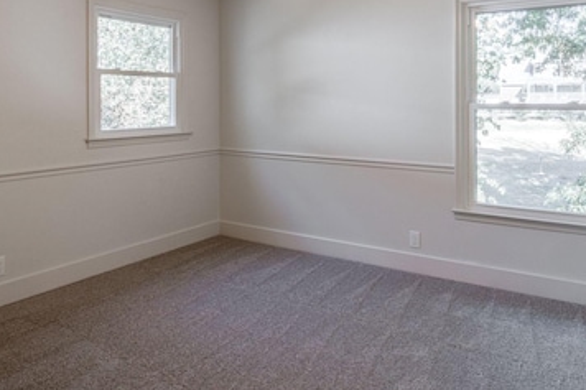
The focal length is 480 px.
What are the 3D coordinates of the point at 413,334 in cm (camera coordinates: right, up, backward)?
(73, -82, -297)

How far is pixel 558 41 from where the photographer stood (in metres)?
3.17

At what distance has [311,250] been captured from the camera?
14.9ft

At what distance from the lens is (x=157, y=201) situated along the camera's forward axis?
4496mm

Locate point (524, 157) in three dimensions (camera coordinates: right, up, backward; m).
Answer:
(1.69, 0.28, -3.43)

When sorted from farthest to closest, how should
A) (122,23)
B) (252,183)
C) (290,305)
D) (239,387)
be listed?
(252,183), (122,23), (290,305), (239,387)

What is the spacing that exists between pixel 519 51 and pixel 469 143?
76 centimetres

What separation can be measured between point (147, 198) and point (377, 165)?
6.72ft

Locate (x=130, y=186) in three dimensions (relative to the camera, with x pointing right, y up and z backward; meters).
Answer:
(-1.37, 0.09, -4.25)

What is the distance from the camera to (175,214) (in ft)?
15.4

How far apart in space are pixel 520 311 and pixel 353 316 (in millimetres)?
1118

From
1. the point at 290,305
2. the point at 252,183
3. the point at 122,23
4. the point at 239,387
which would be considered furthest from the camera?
the point at 252,183

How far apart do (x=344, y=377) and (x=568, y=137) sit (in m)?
2.22

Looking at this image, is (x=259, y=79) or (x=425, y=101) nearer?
(x=425, y=101)

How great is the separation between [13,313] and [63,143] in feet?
3.94

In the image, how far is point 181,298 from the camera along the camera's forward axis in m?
3.56

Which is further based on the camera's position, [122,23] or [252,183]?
[252,183]

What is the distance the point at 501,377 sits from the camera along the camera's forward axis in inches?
98.6

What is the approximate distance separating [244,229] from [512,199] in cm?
258

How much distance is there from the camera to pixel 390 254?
13.4ft

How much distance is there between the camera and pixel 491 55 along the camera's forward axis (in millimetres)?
3450

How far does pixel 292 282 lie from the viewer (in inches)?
151
